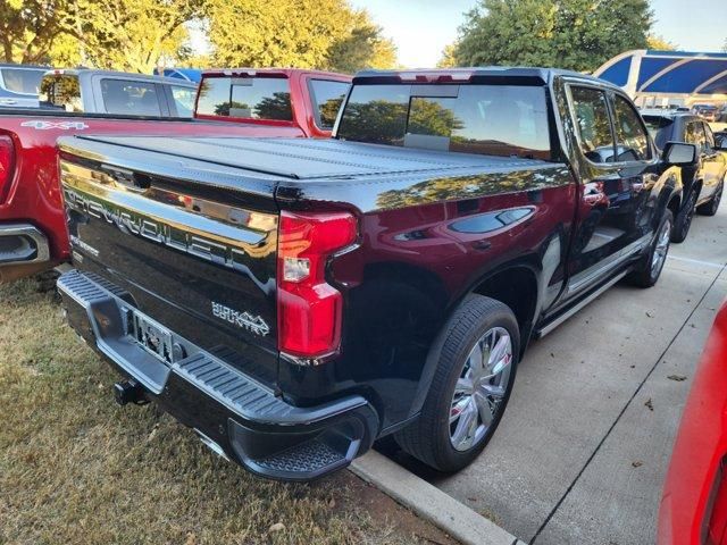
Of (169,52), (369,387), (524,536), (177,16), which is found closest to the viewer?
(369,387)

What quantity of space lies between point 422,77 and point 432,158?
916 mm

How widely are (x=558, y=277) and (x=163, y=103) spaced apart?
563cm

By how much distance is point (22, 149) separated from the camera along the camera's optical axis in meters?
3.51

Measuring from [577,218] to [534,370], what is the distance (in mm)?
1181

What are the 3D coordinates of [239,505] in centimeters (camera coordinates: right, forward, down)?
(-54, 229, 101)

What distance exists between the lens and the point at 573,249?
10.3 feet

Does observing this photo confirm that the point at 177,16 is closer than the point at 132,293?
No

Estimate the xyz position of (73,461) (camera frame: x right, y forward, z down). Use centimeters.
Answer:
(-135, 247, 88)

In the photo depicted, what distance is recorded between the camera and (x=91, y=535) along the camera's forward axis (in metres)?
2.09

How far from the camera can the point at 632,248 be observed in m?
4.34

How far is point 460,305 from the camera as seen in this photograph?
2.32 meters

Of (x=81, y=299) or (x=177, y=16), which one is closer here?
(x=81, y=299)

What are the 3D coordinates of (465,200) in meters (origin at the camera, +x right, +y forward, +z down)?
(0.41, 2.15, -0.29)

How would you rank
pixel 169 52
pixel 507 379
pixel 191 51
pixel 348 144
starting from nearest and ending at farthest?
pixel 507 379, pixel 348 144, pixel 169 52, pixel 191 51

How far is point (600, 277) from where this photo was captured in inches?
153

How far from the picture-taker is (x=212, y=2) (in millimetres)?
19391

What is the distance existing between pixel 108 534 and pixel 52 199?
246 cm

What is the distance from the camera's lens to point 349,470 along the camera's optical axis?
2543 millimetres

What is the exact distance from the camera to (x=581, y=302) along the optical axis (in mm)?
3820

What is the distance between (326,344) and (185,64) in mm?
30273

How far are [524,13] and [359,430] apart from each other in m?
32.2

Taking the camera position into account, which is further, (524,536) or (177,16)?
(177,16)
